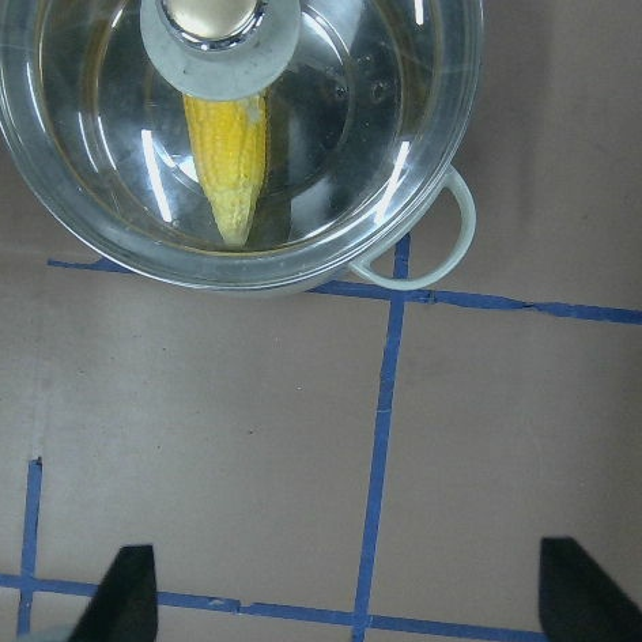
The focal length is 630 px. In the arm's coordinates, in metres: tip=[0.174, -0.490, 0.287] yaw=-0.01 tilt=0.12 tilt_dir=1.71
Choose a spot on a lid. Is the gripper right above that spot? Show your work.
Lid: pixel (264, 189)
Going straight down, the gripper lands at: (322, 408)
Gap right in the picture ~ -0.034 m
Gap up in the picture ~ 0.146 m
Picture right, in the arm's axes = (cos(yaw), sin(yaw)) = (cos(-0.01), sin(-0.01)) = (1.000, -0.010)
Picture up, in the arm's axes = (-sin(yaw), cos(yaw)) = (0.010, 1.000)
Move = gap right * picture right + gap up * picture up = -0.034 * (1.000, -0.010) + 0.146 * (0.010, 1.000) = (-0.033, 0.146) m
Goal = tip + move = (0.174, -0.490) + (-0.033, 0.146) = (0.141, -0.344) m
Distance to move = sqrt((-0.033)**2 + 0.146**2) = 0.150 m
Lined up (within 0.02 m)? 0.150 >= 0.02, so no
